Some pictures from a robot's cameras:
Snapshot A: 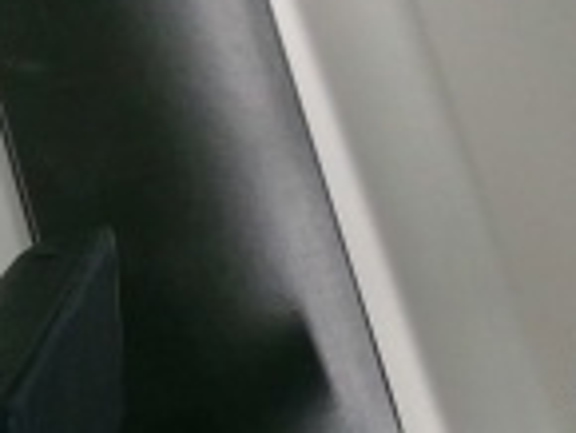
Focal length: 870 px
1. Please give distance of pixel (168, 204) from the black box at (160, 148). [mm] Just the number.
9
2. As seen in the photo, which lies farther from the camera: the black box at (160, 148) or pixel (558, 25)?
pixel (558, 25)
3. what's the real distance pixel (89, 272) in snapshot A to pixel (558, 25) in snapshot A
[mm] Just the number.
122
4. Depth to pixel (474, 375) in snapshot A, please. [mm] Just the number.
211
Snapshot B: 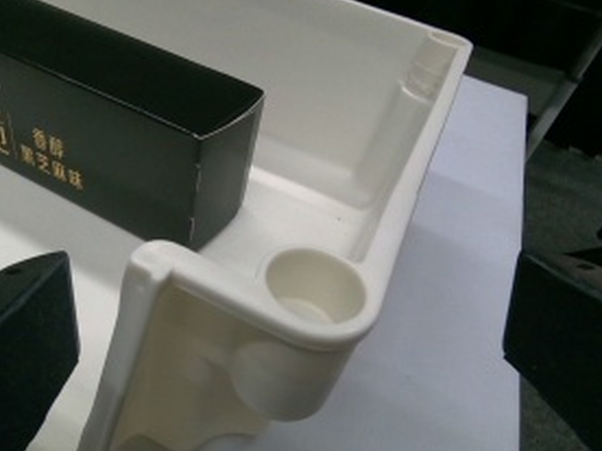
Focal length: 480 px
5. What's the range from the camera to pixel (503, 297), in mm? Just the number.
217
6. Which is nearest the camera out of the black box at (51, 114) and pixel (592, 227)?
black box at (51, 114)
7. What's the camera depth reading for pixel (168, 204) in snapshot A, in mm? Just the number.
135
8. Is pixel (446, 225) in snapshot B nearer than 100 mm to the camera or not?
No
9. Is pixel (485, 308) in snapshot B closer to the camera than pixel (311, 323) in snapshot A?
No
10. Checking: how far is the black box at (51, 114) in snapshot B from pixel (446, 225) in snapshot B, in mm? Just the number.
189
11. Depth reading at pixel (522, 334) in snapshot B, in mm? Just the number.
90
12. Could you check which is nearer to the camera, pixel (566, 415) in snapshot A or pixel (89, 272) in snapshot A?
pixel (89, 272) in snapshot A
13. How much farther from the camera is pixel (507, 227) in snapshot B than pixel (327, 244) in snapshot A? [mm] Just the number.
121
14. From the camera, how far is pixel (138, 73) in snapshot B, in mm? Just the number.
164
